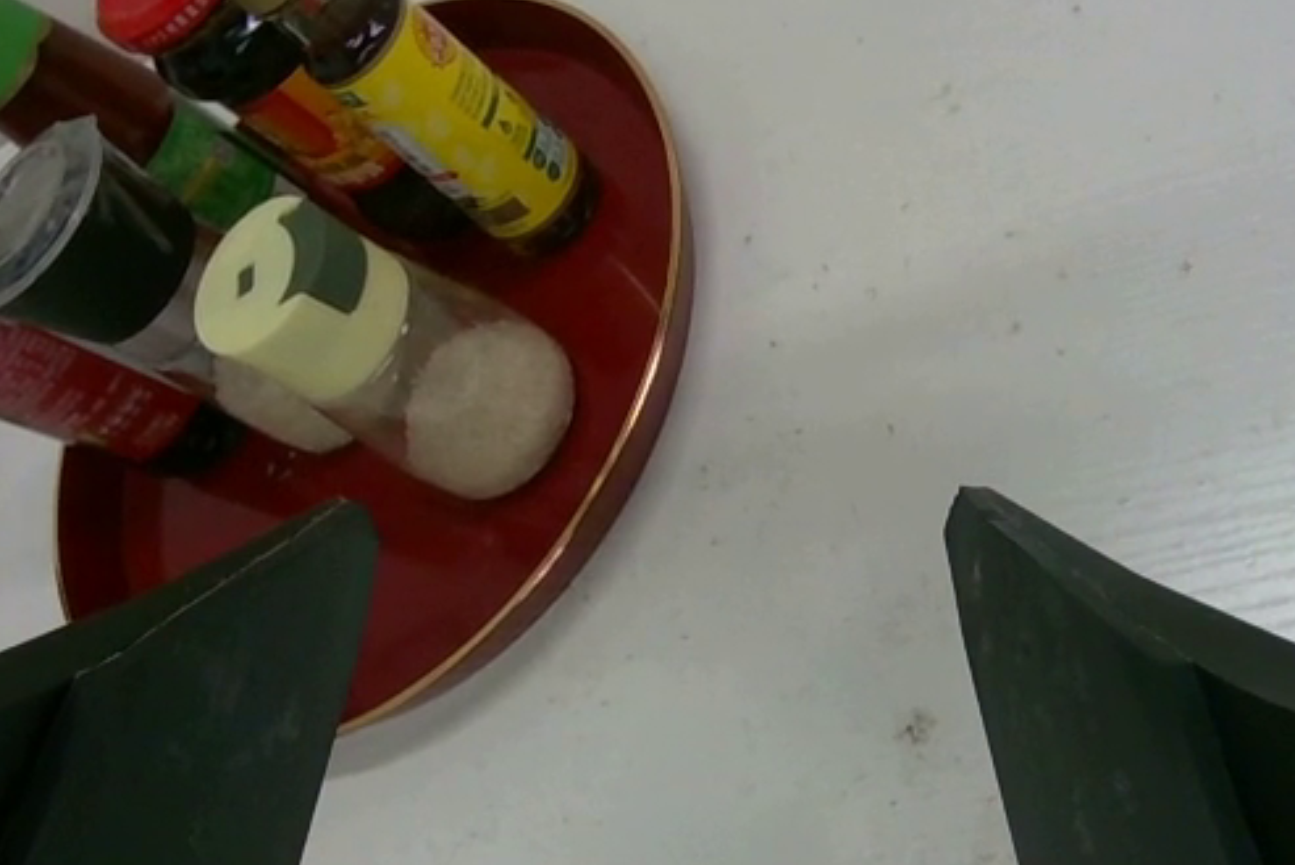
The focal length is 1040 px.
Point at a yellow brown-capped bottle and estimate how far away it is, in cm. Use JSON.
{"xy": [387, 59], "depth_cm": 29.2}
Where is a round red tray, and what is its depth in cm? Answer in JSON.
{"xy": [468, 571], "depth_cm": 33.3}
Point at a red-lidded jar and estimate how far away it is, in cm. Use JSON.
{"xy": [224, 56], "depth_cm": 31.0}
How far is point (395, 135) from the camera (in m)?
0.31
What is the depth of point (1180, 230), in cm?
27.2
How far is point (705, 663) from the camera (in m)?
0.29
